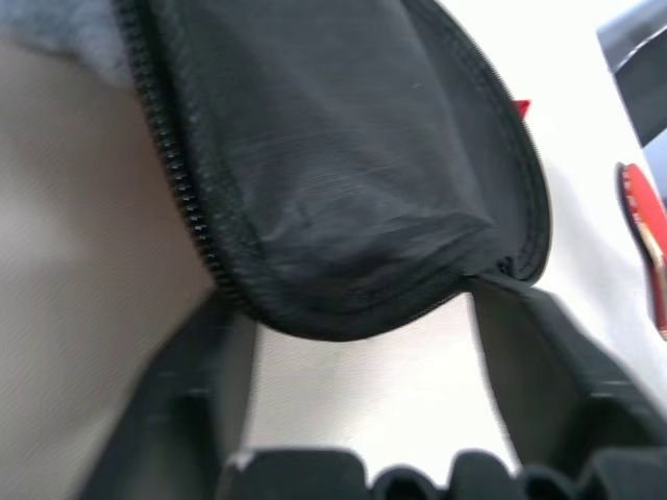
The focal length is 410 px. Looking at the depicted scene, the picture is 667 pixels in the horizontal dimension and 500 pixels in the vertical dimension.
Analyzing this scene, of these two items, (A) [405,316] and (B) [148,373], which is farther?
(A) [405,316]

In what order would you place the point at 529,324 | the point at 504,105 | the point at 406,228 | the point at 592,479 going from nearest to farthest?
the point at 592,479 → the point at 529,324 → the point at 406,228 → the point at 504,105

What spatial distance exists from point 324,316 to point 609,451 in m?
0.05

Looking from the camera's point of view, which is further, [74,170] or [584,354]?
[74,170]

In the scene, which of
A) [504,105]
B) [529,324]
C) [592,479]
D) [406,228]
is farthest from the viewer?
[504,105]

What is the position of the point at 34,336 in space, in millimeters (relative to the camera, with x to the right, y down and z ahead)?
(-66, 19, 90)

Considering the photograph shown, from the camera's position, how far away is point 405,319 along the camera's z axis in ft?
0.31

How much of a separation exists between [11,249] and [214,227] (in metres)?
0.06

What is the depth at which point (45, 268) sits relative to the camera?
3.72 inches

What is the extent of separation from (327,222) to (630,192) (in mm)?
440

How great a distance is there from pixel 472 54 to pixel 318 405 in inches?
7.84

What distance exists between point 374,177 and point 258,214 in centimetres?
3.6

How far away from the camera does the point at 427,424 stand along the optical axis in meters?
0.14

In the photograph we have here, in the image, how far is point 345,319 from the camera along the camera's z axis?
3.25 inches

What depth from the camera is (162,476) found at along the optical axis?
6.2cm

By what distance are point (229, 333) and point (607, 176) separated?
443 mm

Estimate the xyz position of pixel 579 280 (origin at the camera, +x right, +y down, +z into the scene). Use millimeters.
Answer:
(170, 20, 280)

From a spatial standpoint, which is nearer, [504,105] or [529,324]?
[529,324]

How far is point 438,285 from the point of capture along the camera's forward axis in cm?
10.2

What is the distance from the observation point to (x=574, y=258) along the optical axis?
287 millimetres

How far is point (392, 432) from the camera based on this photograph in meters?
0.14

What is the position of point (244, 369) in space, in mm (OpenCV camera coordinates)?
(-17, 22, 77)

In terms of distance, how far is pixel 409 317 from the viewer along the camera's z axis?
96 millimetres
